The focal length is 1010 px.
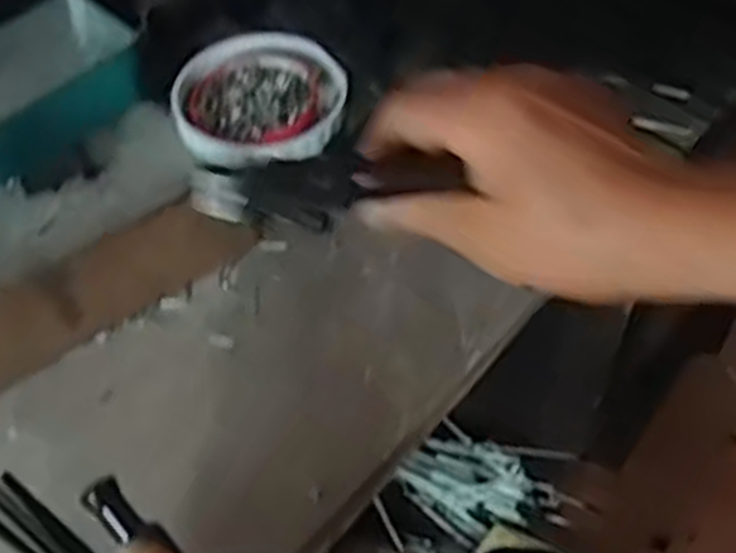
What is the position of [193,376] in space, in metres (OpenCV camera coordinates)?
(-0.076, 0.044, 0.435)

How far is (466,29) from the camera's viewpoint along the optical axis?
1.715 feet

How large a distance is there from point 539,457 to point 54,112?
79.8 cm

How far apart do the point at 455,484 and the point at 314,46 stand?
0.760 meters

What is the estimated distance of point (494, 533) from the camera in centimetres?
119.8

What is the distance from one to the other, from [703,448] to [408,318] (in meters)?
0.874

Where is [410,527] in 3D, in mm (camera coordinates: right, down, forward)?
(52, 305, 1205)

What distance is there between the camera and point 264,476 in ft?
1.311

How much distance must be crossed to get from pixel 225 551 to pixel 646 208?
0.194 meters

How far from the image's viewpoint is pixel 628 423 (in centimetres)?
120.0

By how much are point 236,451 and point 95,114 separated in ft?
0.697

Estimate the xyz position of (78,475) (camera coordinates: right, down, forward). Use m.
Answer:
(-0.117, 0.081, 0.398)

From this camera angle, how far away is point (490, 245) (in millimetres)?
362

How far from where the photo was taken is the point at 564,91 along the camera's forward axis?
36.1 cm

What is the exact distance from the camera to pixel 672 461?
1221 millimetres

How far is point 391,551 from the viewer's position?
1193 millimetres

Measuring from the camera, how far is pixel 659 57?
523 mm

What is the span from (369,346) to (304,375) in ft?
0.103
